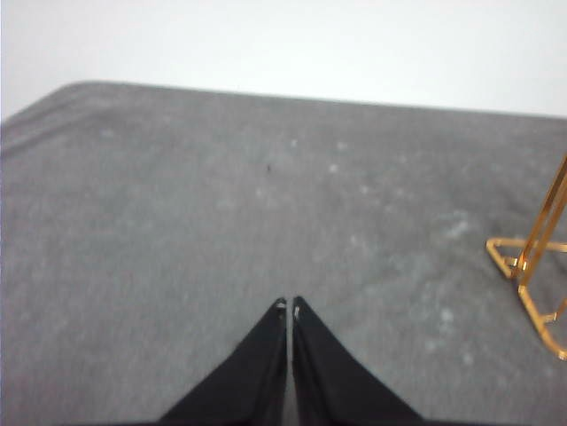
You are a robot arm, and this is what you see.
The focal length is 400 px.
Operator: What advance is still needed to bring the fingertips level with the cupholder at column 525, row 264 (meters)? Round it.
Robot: 0.18 meters.
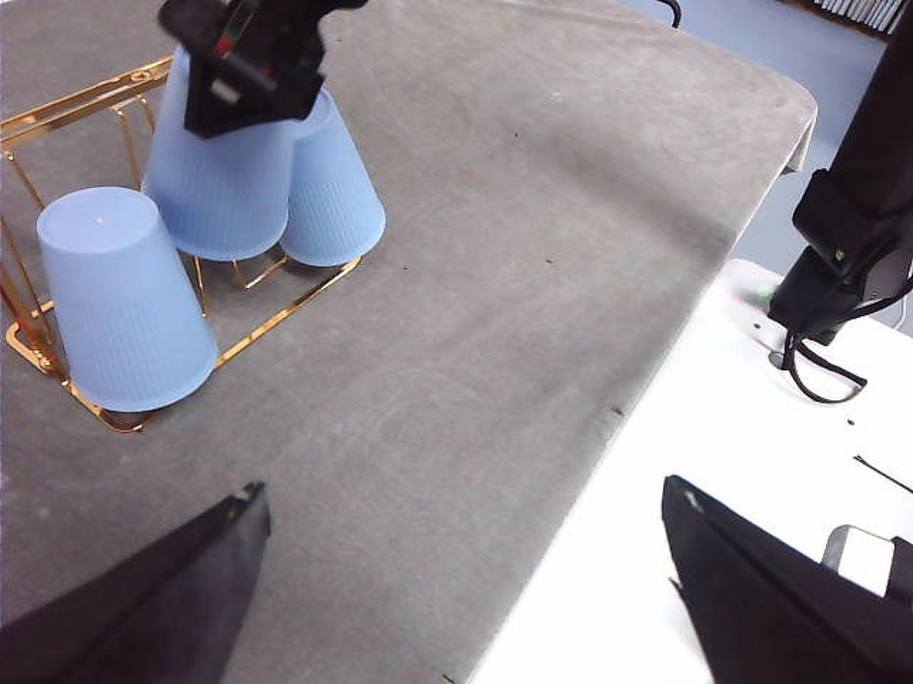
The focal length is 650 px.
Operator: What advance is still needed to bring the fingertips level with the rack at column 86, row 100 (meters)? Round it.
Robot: 0.27 meters.
